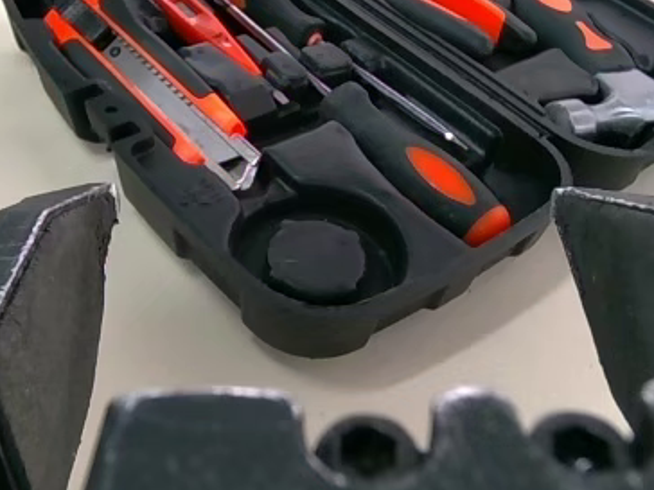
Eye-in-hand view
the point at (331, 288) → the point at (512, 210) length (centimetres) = 8.0
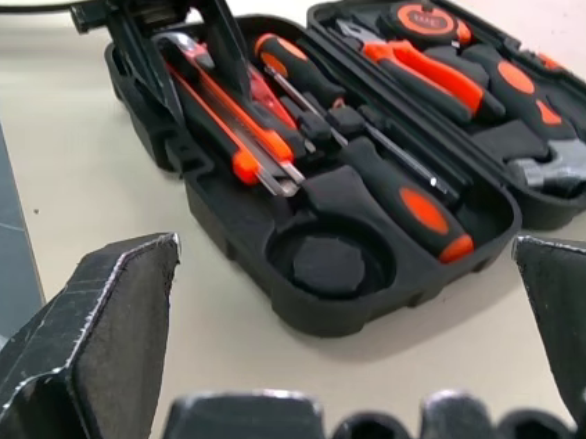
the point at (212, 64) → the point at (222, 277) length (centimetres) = 14.2
